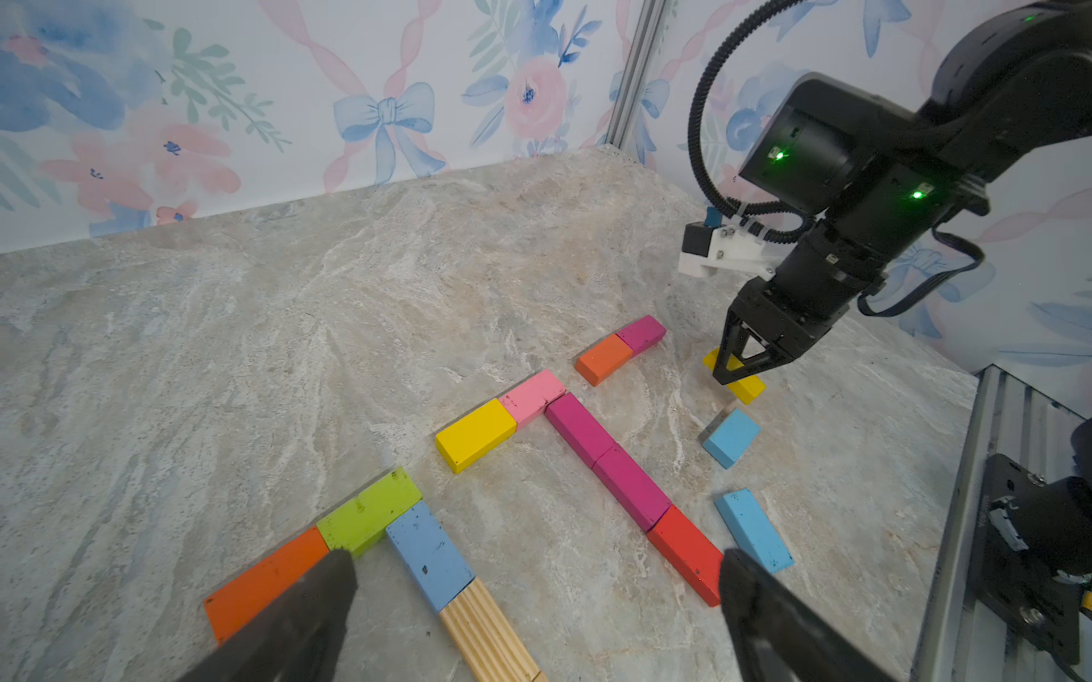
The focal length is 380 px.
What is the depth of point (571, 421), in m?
0.331
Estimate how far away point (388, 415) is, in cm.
31.9
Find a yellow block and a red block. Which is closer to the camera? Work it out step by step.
Yellow block: at (479, 432), depth ~ 30.8 cm
Red block: at (684, 545), depth ~ 27.9 cm
Comparison: 27.9 < 30.8
Closer to the camera: red block
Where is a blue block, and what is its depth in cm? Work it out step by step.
Location: (438, 566)
Opposite edges: (401, 515), (456, 595)
Size in the image = sqrt((456 - 401)**2 + (595 - 515)**2) = 97 px
Real size ~ 5.9 cm
Distance from the camera = focal length * real size / size in the image = 380 * 5.9 / 97 = 23.1 cm
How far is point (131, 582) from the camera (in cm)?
22.2
